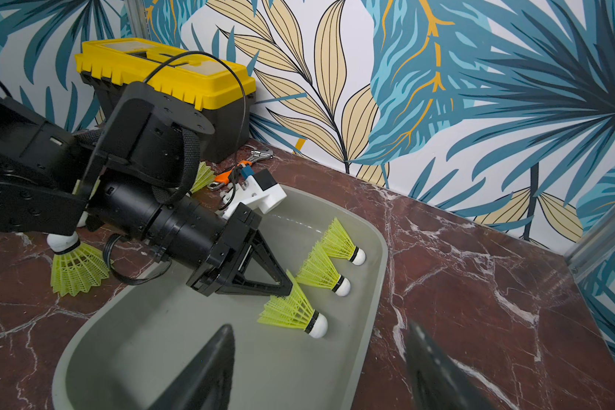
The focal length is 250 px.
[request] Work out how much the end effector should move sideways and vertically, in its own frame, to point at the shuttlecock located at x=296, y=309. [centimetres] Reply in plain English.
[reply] To center the shuttlecock located at x=296, y=309 on the tool axis, the gripper moves 2.9 centimeters left and 16.3 centimeters down.
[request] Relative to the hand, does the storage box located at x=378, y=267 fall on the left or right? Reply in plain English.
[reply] I'd say right.
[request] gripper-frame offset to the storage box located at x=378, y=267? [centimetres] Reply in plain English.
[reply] In the end effector's own frame, reaching the storage box located at x=378, y=267 takes a move of 8.2 centimeters right, 15.9 centimeters down and 21.4 centimeters forward.
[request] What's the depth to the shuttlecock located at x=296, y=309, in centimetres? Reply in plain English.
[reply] About 30.2 centimeters.
